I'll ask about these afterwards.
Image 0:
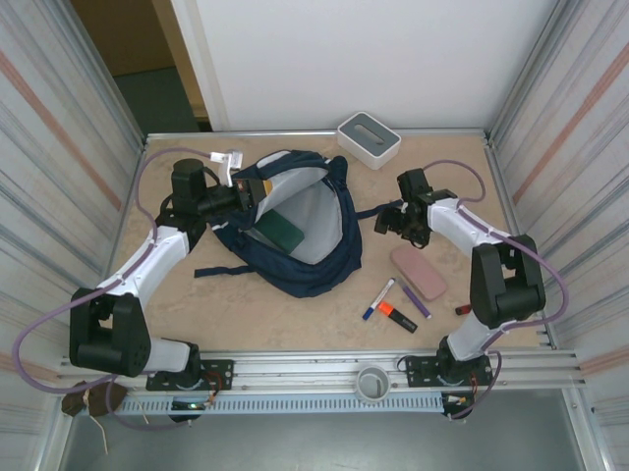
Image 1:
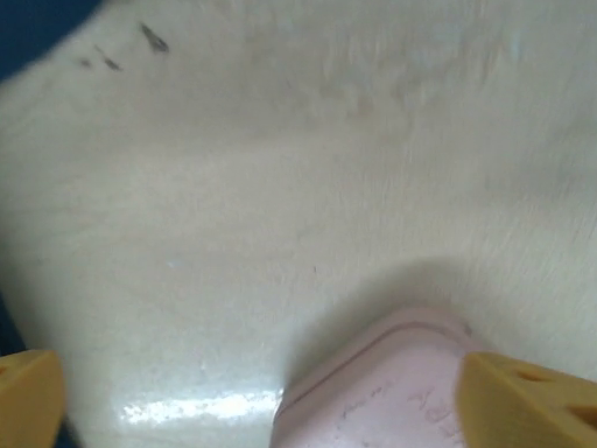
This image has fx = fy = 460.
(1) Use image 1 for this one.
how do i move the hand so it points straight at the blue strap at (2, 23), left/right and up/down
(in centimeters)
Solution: Left by 8.4 cm, up by 5.9 cm
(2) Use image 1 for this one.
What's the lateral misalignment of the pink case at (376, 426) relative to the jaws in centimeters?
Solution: Right by 3.1 cm
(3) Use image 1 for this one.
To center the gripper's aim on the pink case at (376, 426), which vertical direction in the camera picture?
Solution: Down
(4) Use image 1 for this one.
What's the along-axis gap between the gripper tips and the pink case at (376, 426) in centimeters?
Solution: Approximately 1.4 cm
